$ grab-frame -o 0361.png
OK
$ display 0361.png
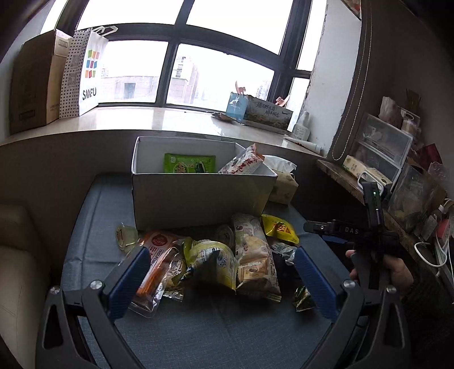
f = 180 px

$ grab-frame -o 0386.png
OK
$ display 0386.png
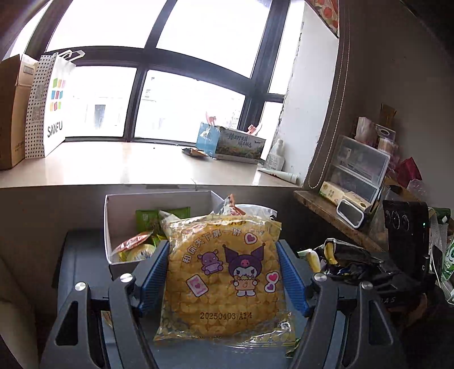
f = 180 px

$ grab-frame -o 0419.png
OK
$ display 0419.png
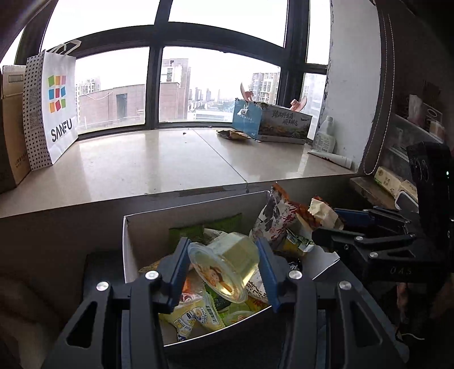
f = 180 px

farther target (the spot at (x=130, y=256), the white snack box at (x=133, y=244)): white snack box at (x=133, y=244)
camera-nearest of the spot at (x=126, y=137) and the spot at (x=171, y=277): spot at (x=171, y=277)
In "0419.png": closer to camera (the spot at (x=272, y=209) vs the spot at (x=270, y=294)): spot at (x=270, y=294)
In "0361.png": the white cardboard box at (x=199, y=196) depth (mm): 312
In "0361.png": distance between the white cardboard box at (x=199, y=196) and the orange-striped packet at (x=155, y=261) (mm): 139
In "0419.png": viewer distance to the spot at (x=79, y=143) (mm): 523
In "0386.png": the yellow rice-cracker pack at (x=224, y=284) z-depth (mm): 101
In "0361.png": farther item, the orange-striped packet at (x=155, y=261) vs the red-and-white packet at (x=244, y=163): red-and-white packet
